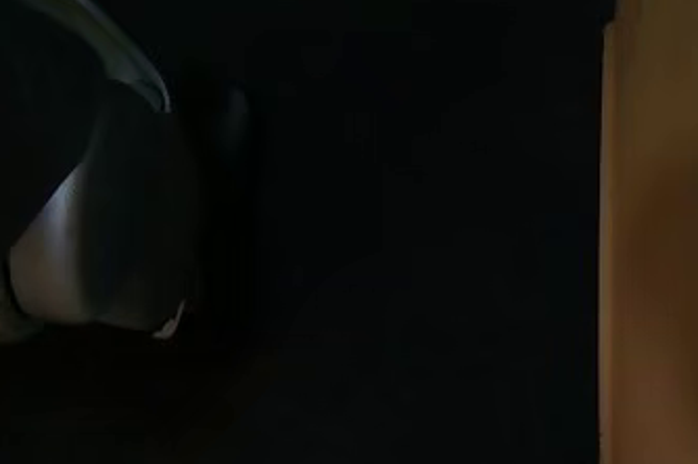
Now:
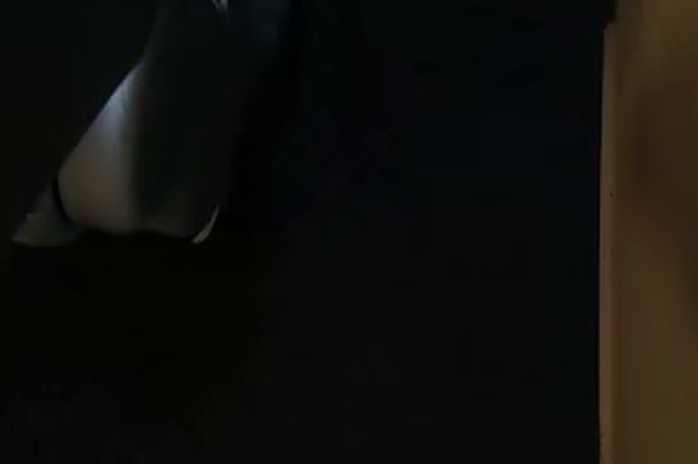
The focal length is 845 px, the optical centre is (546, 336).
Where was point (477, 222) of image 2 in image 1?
[432, 331]
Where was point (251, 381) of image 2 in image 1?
out of view
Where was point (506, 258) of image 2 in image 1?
[459, 365]
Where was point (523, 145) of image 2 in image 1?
[479, 261]
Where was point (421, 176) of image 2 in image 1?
[381, 286]
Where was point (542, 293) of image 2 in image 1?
[492, 400]
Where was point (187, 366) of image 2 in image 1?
[144, 455]
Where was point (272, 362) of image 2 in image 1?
[228, 455]
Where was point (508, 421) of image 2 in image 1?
out of view
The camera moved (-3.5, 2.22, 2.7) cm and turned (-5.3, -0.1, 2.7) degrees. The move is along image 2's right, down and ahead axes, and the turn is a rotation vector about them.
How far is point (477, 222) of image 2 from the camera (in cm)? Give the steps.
Same point in image 1: (432, 331)
Lens distortion: small
Without the rotation = (432, 331) rotated by (5.3, 0.1, -2.7) degrees = (431, 258)
Shift in x = 431 - 477 = -46 px
Pixels from centre = 431 - 546 = -115 px
Depth = (focal length · move right - pixels from centre · move ahead) / shift = (845 · (-3.5) - (-115) · 2.7) / (-46) = (-2957.5 - (-310.5)) / (-46) = -2647 / (-46) = 57.5 cm
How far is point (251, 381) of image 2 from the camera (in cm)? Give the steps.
Same point in image 1: out of view, so can't triangulate
Depth ≈ 58.9 cm
